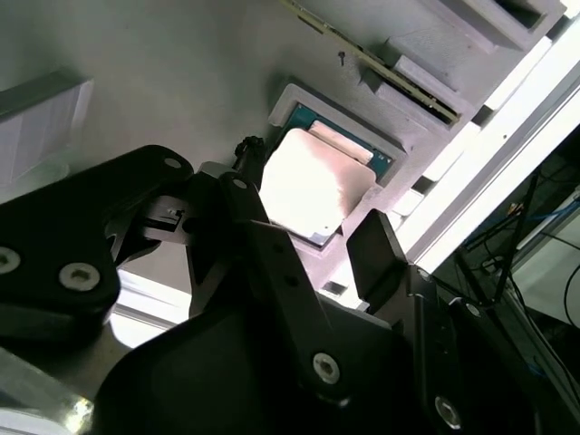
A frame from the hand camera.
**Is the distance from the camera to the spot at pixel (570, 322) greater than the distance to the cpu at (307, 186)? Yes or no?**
yes

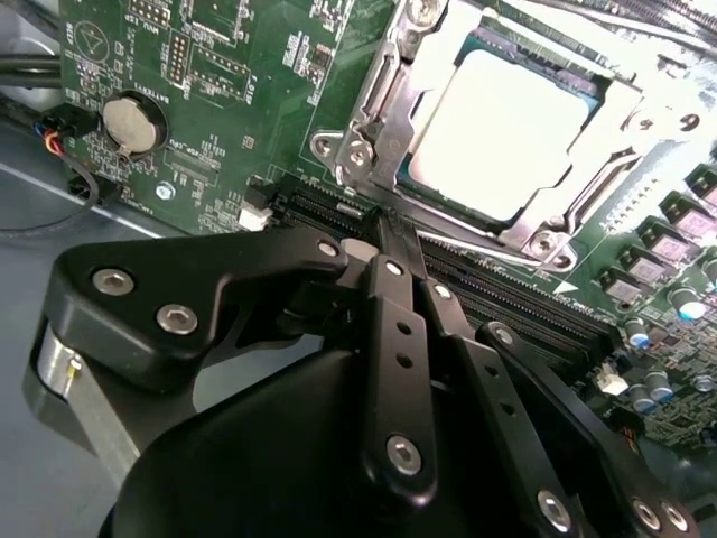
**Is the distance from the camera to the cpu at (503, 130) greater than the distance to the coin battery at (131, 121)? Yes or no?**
no

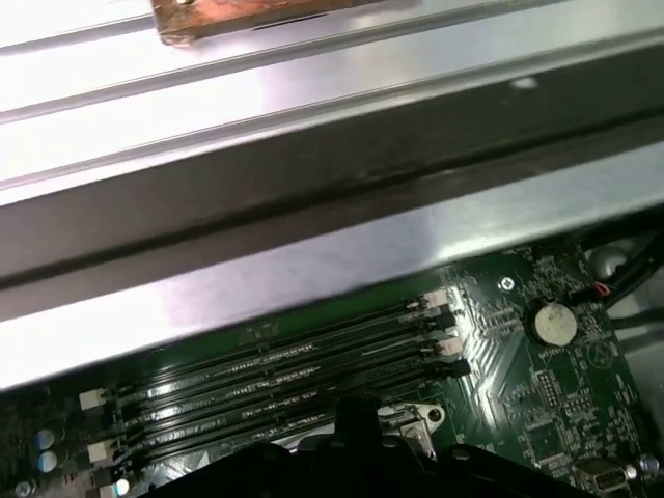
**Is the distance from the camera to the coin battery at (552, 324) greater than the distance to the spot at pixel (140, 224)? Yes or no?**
yes

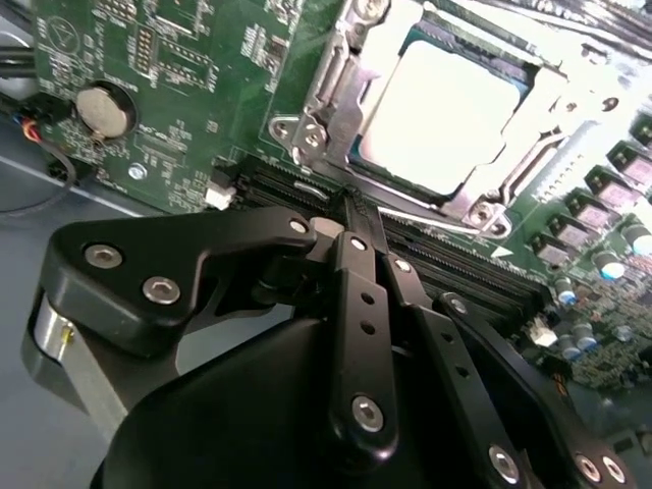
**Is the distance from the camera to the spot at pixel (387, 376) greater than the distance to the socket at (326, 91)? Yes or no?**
no

